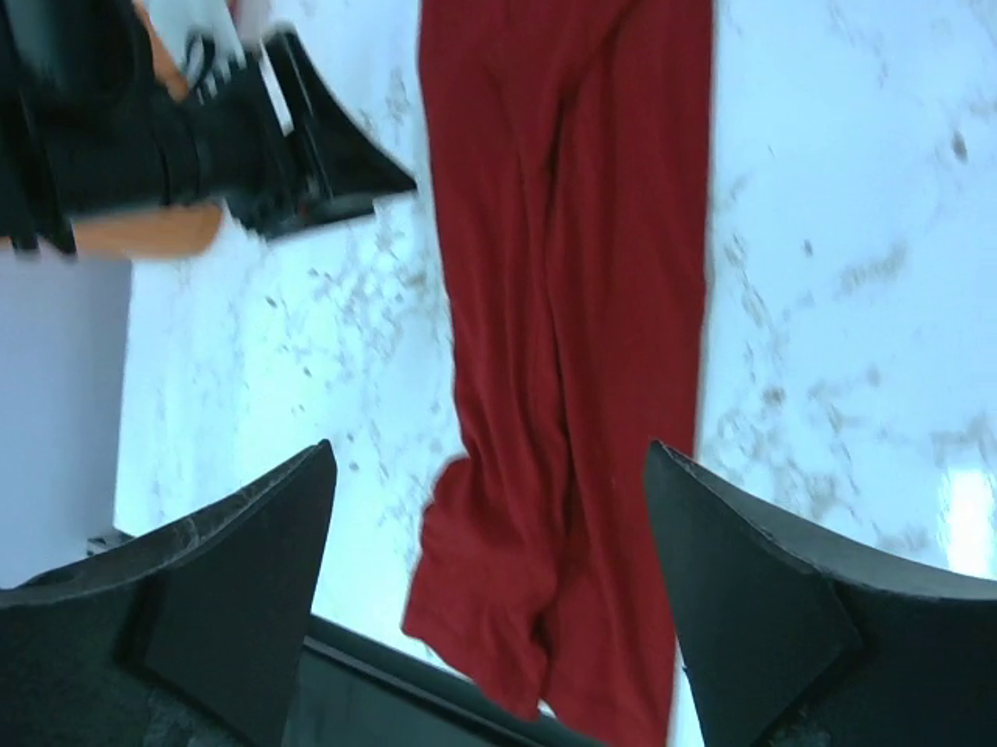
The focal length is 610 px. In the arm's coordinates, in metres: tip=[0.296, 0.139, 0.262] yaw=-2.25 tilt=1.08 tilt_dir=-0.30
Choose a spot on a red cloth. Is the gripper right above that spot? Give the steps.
Red cloth: pixel (569, 105)
Spot straight below the gripper: (730, 443)
Error right in the image ≈ -0.093 m
Error up in the image ≈ 0.232 m
Image right, in the arm's axes = (cos(yaw), sin(yaw)) = (cos(-2.25), sin(-2.25)) = (-0.628, -0.778)
Image up, in the arm's axes = (-sin(yaw), cos(yaw)) = (0.778, -0.628)
Move = error right · image right + error up · image up = -0.093 · (-0.628, -0.778) + 0.232 · (0.778, -0.628) = (0.239, -0.073) m
Goal = tip + move = (0.296, 0.139) + (0.239, -0.073) = (0.535, 0.066) m
Distance to move = √(0.239² + (-0.073)²) = 0.250 m
Lined up (within 0.02 m)? 0.250 ≥ 0.02, so no
